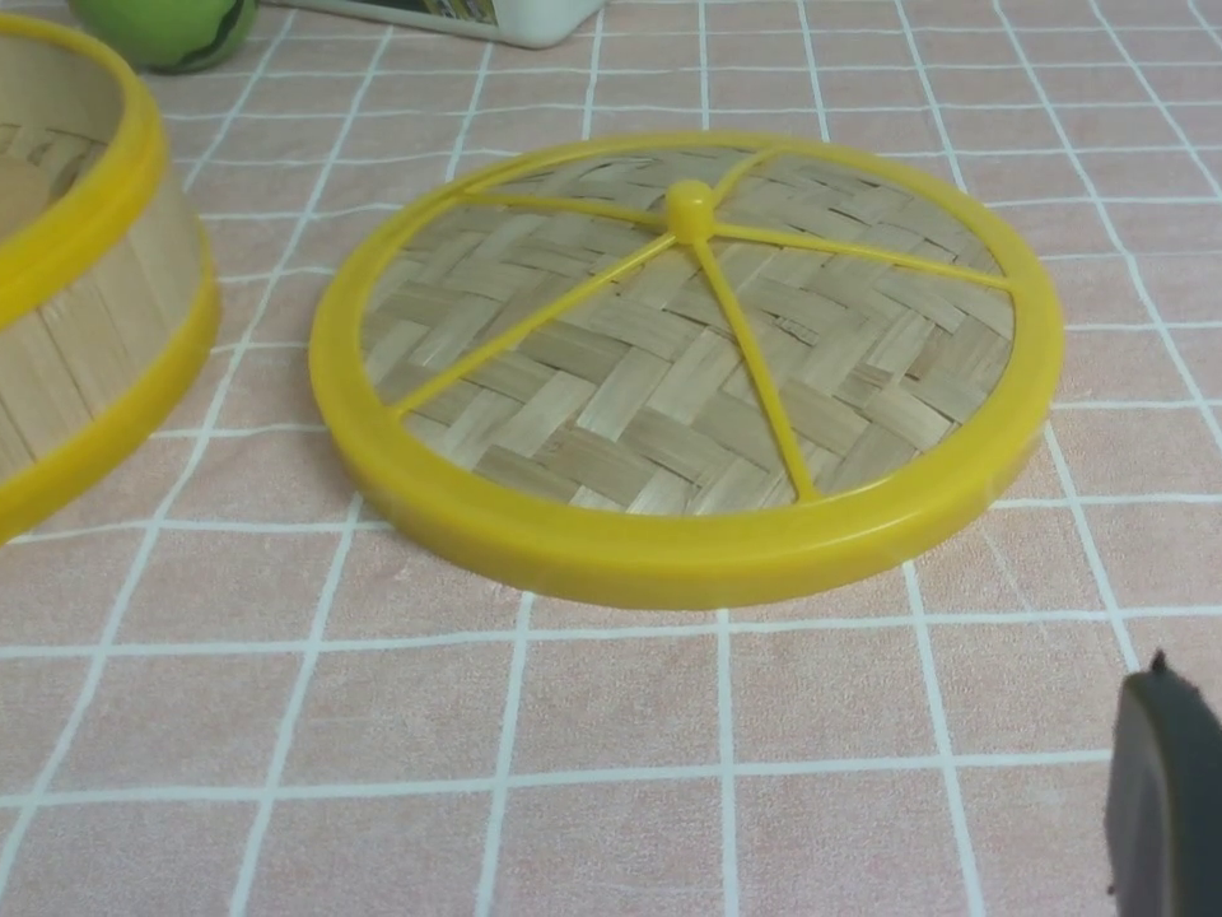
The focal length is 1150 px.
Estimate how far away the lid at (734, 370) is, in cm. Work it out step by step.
Physical span ≈ 21.0 cm
Edges: (313, 370), (1055, 370)
Span in the image = 1055 - 313 = 742 px
Distance = focal length * physical span / span in the image = 1150 * 21.0 / 742 = 32.5 cm
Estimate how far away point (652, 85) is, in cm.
52.1
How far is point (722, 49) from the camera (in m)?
0.548
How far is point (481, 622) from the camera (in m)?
0.289
